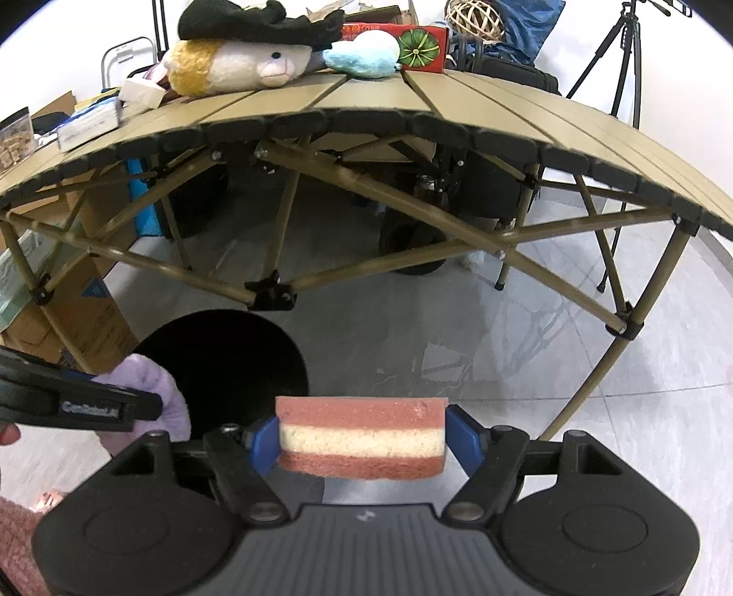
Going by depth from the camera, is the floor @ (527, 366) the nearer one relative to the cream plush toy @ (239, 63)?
No.

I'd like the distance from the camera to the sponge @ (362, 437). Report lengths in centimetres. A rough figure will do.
Roughly 11 centimetres.

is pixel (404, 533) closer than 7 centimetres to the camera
Yes.

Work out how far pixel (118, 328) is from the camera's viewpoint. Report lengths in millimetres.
Roughly 566 millimetres.

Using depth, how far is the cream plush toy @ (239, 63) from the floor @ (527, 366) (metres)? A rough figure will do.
Roughly 0.69 metres.

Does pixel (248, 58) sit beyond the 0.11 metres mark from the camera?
Yes.

